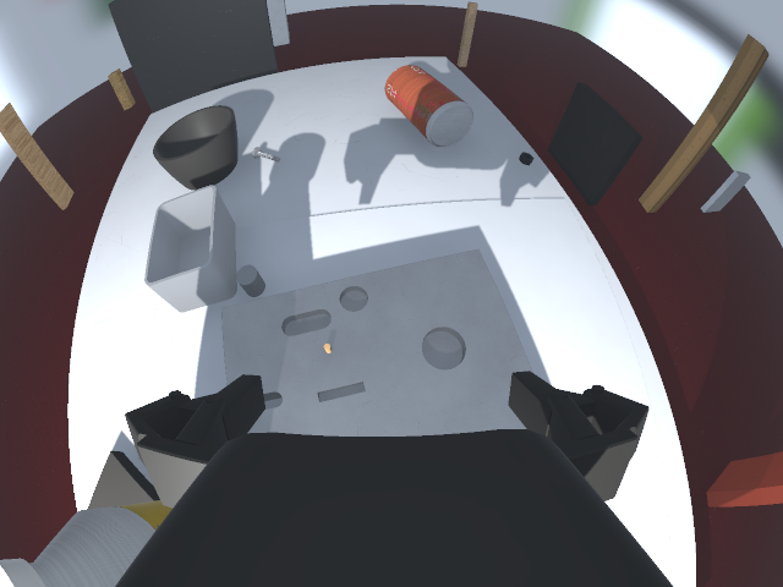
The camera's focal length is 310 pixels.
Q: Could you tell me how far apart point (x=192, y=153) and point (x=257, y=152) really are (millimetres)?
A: 89 mm
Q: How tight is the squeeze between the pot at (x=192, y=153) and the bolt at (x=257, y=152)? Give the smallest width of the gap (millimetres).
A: 19 mm
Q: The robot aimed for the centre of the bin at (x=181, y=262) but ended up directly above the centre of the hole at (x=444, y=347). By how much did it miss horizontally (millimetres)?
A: 231 mm
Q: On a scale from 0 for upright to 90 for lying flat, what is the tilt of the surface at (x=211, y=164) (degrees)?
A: 13°
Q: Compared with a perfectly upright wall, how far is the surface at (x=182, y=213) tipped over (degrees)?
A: 0°
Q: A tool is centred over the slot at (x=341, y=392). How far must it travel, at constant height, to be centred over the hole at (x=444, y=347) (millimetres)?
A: 76 mm
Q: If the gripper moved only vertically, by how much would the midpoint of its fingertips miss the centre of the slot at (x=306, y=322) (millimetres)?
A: 84 mm
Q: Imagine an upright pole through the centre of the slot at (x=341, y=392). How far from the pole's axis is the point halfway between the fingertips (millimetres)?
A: 31 mm
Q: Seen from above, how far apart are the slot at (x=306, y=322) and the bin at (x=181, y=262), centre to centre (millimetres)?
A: 135 mm
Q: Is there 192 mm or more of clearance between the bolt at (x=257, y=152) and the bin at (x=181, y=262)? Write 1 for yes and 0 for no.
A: 0
